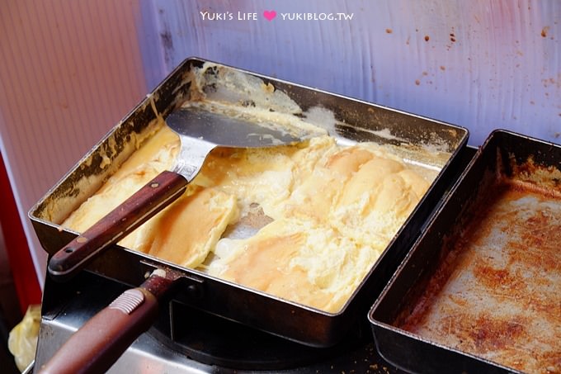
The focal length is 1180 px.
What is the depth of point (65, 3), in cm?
104.2
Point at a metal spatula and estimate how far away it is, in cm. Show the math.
Location: (167, 182)
Edges: (50, 274), (246, 120)
Apparent size = sqrt((246 - 50)^2 + (274 - 120)^2) = 249 px
Actual size ≈ 19.2 cm
Depth = focal length * actual size / apparent size = 1180 * 19.2 / 249 = 91.0 cm
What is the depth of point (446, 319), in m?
0.830
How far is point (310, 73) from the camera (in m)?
1.031
